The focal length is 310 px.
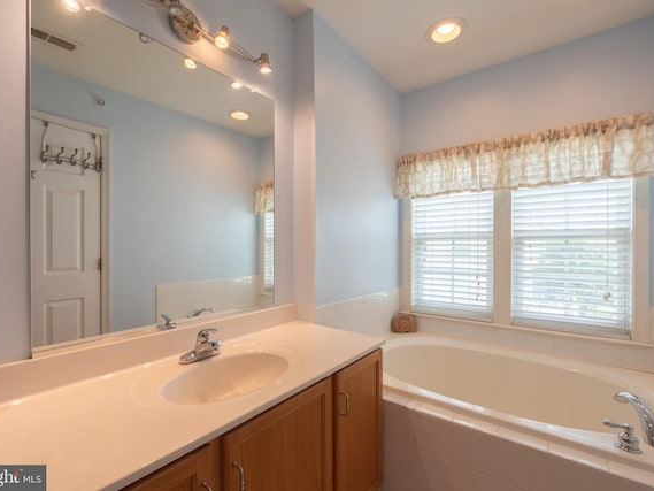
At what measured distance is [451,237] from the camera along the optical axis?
8.17 ft

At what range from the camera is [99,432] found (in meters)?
0.75

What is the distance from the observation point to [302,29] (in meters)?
1.83

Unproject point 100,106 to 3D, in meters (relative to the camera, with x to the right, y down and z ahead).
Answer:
(-0.83, -0.51, 1.15)

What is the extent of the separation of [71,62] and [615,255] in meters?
2.85

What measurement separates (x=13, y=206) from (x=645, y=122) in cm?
290

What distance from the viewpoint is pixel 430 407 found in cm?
143

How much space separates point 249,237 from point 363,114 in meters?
1.25

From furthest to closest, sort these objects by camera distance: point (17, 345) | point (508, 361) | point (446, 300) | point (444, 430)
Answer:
point (446, 300), point (508, 361), point (444, 430), point (17, 345)

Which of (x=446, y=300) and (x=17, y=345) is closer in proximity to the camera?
(x=17, y=345)

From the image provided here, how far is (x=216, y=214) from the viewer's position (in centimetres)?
157

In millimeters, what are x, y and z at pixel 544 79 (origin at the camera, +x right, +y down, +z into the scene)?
(1476, -1123, 2061)

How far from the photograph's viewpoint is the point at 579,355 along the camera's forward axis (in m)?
1.97

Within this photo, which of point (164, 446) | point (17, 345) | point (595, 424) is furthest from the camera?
point (595, 424)

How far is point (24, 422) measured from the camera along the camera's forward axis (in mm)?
804

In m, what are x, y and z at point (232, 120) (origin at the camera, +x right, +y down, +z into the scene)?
(-0.49, -0.65, 1.62)

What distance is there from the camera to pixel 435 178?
2440 mm

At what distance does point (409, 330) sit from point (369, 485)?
1.32 meters

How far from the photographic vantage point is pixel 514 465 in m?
1.19

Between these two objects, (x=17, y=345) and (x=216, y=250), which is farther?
(x=216, y=250)

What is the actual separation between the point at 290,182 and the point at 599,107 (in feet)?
6.48

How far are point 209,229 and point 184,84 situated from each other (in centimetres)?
67

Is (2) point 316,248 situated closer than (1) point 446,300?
Yes
